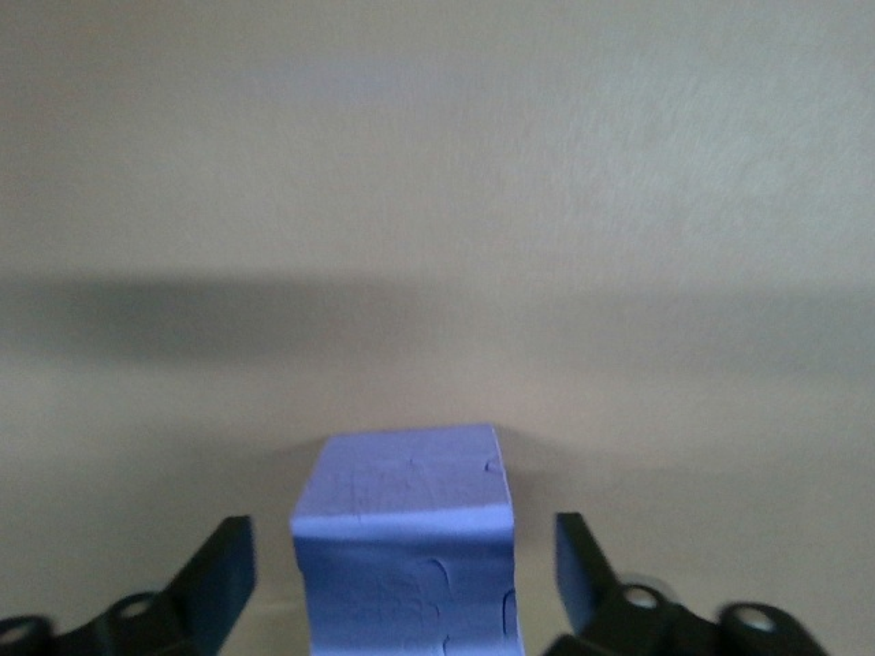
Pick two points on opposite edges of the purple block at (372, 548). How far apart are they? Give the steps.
True span ≈ 5.2 cm
Edges: (297, 553), (511, 539)
Span in the image = √((511 − 297)² + (553 − 539)²) = 214 px
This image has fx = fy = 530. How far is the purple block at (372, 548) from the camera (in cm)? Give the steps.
Distance from the camera = focal length × true span ÷ span in the image = 530 × 5.2 ÷ 214 = 12.9 cm
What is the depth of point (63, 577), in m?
0.20
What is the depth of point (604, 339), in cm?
18.3
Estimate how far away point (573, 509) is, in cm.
19.4
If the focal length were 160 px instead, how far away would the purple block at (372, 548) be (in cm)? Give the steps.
Distance from the camera = focal length × true span ÷ span in the image = 160 × 5.2 ÷ 214 = 3.9 cm
